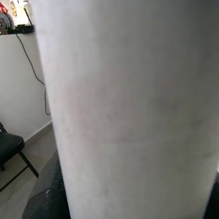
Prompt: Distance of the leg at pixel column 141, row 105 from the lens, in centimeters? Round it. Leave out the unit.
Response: 5

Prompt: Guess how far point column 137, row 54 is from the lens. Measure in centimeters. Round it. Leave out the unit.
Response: 4

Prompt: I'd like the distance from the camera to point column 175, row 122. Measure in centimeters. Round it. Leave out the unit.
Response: 5

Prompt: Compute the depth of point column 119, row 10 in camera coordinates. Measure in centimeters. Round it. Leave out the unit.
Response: 4

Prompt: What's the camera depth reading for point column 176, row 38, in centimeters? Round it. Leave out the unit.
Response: 4

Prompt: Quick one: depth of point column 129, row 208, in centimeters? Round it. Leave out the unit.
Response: 6

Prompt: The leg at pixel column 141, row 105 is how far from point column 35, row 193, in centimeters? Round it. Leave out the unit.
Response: 5

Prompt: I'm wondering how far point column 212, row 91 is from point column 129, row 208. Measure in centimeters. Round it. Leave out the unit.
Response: 4

